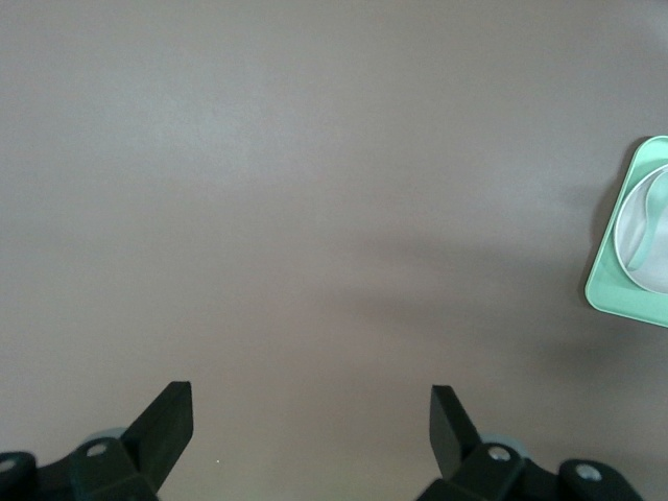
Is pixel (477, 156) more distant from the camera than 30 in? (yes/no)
No
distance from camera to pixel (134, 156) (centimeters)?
Roughly 57.7 cm from the viewpoint.
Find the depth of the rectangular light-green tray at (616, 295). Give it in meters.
Approximately 0.612 m.
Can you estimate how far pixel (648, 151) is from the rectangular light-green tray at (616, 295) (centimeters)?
About 21.6 cm, straight-line.
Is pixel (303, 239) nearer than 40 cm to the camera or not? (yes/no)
No
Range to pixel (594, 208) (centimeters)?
That's 59.7 cm.
